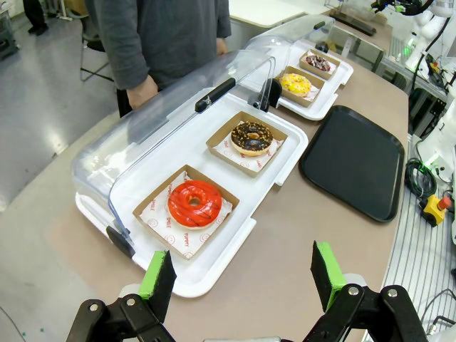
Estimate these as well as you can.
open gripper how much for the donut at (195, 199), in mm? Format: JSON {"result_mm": 89}
